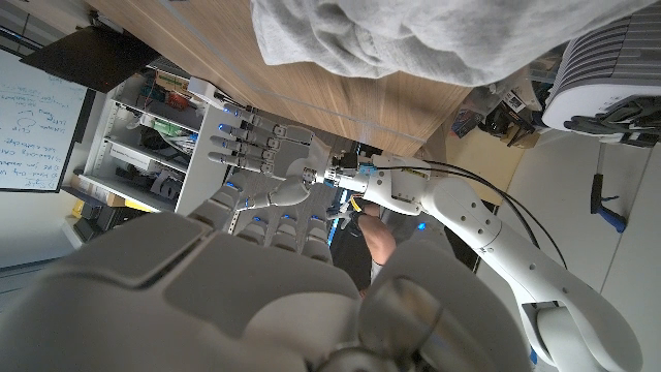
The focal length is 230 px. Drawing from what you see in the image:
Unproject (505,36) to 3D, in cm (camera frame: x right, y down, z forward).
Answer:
(9.3, -7.4, 11.8)

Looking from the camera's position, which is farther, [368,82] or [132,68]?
[132,68]

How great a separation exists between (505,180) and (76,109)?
3055 millimetres

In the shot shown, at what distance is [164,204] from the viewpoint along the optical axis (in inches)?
70.62

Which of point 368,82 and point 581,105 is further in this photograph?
point 581,105

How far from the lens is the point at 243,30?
349 millimetres

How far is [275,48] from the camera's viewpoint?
0.782 ft

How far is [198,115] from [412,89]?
2.02 metres

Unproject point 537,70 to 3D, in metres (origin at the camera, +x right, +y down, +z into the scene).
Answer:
(0.977, -0.515, 1.057)

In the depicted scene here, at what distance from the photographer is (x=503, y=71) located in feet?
0.46

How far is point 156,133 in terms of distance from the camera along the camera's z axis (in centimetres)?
198.4

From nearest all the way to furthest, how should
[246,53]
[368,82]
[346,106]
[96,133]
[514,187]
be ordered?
[368,82]
[246,53]
[346,106]
[514,187]
[96,133]

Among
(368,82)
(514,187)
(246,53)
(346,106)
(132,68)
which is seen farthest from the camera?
(514,187)

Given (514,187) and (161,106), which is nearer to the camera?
(514,187)

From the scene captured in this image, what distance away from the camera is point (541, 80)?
3.597 feet

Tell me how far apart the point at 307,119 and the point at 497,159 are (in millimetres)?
1546

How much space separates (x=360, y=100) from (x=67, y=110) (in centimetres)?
219.8

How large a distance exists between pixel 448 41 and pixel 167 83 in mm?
2172

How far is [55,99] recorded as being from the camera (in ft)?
4.95

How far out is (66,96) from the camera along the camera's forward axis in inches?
61.23

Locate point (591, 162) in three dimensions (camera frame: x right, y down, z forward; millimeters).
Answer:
(1260, -127, 1088)

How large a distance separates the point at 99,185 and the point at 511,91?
9.533ft

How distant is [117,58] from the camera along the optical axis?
24.09 inches
